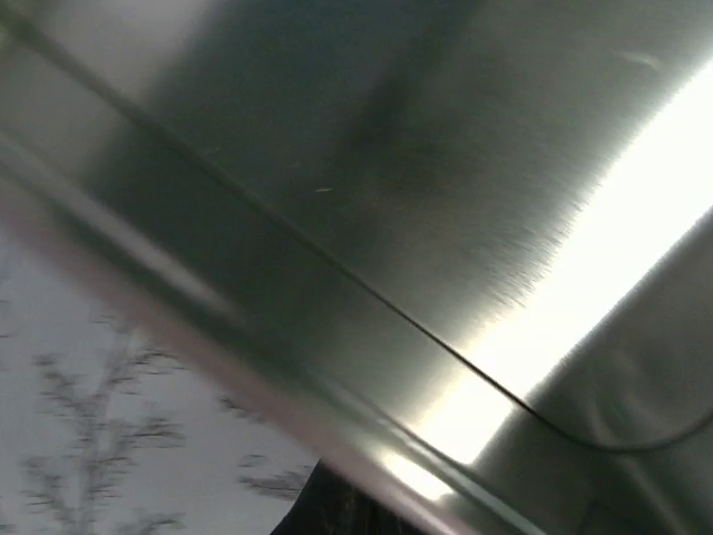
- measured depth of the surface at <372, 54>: 9.0 cm
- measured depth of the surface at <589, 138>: 9.0 cm
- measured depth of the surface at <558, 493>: 10.4 cm
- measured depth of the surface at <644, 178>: 9.1 cm
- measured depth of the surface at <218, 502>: 10.9 cm
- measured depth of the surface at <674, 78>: 8.7 cm
